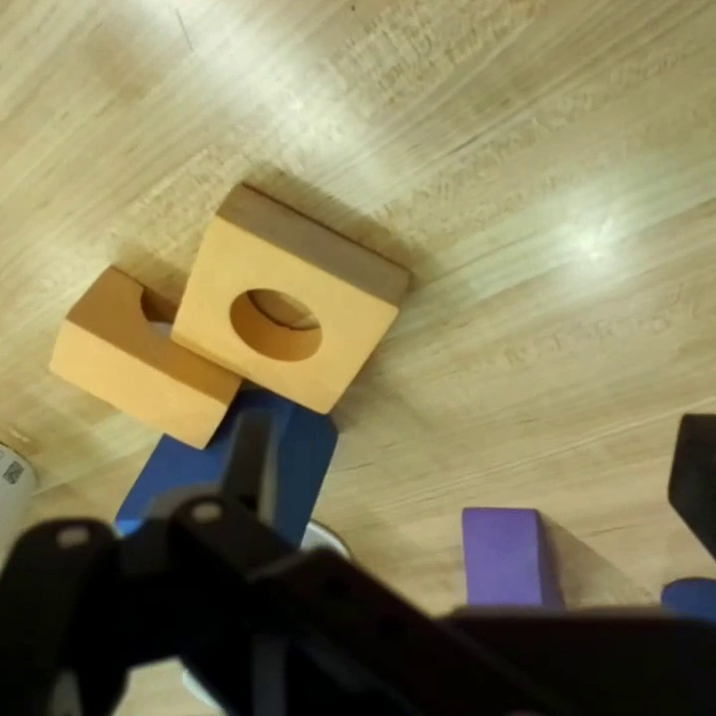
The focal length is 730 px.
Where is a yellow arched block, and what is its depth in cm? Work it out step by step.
Pixel: (143, 363)
Edges: (69, 312), (224, 404)
Apparent size = √((224 − 69)² + (404 − 312)²) = 180 px
Real size ≈ 7.3 cm
Distance from the camera = focal length × real size ÷ apparent size = 730 × 7.3 ÷ 180 = 29.6 cm
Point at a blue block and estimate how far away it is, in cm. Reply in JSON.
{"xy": [305, 443], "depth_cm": 32.7}
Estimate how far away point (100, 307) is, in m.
0.30
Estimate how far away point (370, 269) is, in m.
0.27
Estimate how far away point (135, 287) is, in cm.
31.8
